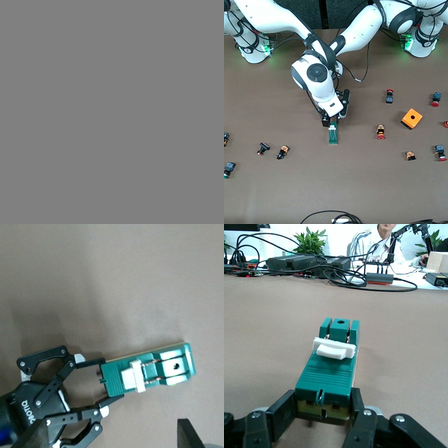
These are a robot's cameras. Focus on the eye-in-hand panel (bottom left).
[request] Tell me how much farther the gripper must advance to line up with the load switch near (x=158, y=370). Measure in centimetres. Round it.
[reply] 12 centimetres.
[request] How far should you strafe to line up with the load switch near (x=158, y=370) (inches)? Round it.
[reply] Right by 2 inches.
